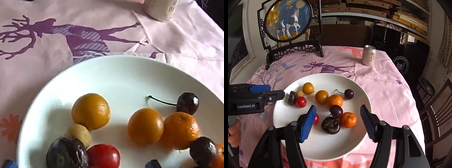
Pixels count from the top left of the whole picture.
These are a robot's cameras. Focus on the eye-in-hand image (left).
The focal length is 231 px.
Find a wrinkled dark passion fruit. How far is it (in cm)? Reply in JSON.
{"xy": [67, 159], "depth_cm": 17.8}
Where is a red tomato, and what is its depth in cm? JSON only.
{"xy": [103, 159], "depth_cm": 18.8}
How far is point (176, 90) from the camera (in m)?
0.275
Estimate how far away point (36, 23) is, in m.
0.337
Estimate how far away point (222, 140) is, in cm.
24.1
